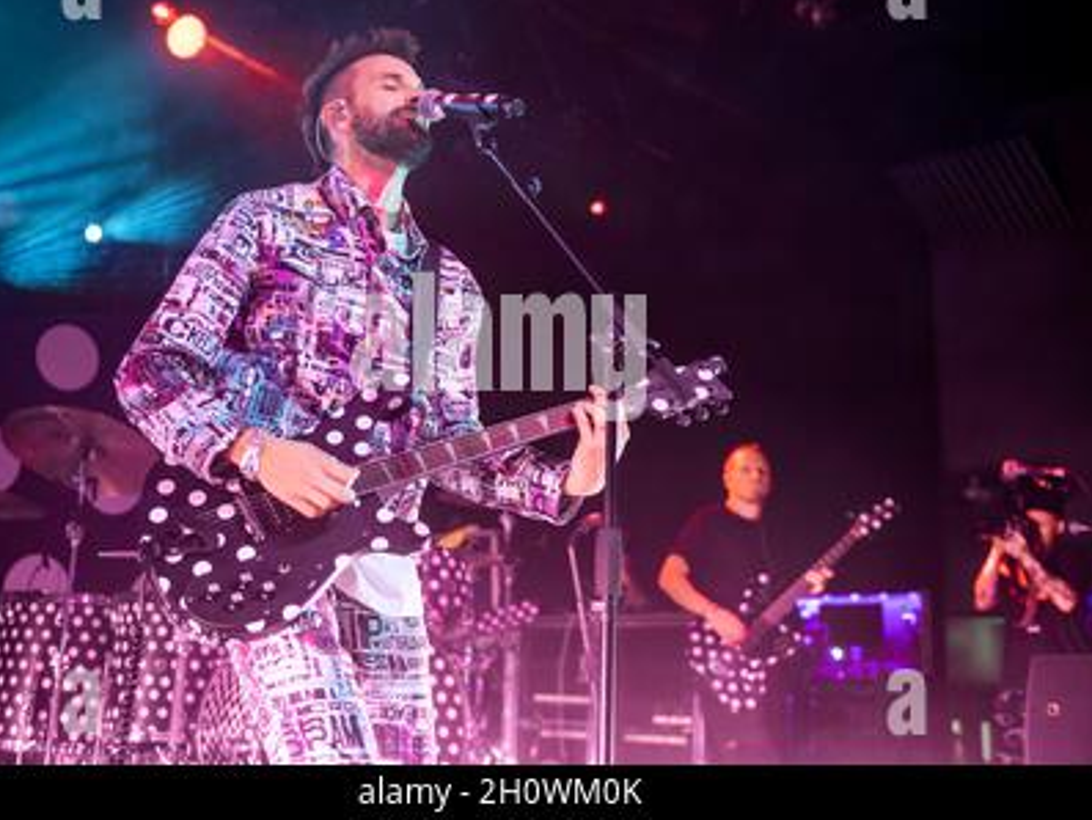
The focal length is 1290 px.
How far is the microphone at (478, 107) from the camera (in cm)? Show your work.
Opposite edges: (417, 105), (525, 105)
Physical size across the view: about 23.9 cm
Size in pixels = 525 - 417 = 108 px
Distance = focal length * physical size / size in pixels = 1290 * 23.9 / 108 = 285.5 cm
